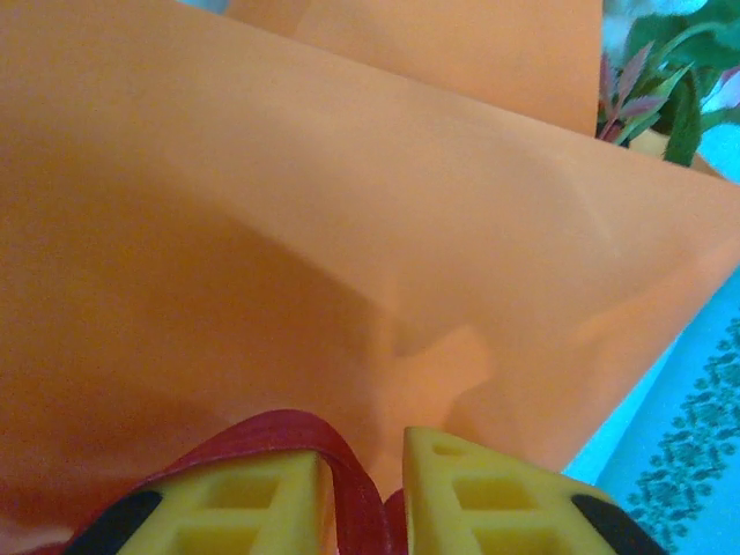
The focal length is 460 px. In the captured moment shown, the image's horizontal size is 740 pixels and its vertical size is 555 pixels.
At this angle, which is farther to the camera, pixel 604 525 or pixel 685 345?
pixel 685 345

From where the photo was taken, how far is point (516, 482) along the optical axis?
7.1cm

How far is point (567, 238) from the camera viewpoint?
4.23 inches

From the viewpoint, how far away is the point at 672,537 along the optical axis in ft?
1.854

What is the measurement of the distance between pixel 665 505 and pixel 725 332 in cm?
24.3

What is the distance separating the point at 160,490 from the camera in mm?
65

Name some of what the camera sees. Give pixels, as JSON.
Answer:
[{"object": "ribbon strand", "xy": [278, 430]}]

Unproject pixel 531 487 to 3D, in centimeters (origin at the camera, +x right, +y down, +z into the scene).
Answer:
(2.6, 3.1, 6.9)

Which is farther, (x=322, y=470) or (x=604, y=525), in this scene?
(x=322, y=470)

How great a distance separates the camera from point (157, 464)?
3.44 inches

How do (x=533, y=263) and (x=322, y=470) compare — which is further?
(x=533, y=263)

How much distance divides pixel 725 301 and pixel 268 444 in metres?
0.745

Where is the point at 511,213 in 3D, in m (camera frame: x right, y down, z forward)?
(0.034, -0.016, 0.104)

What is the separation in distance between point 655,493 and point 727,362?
19.7 cm

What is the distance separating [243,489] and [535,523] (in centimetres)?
4.4

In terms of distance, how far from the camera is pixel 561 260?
0.108 m

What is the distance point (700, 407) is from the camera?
0.594 meters

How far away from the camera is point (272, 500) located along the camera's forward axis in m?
0.066
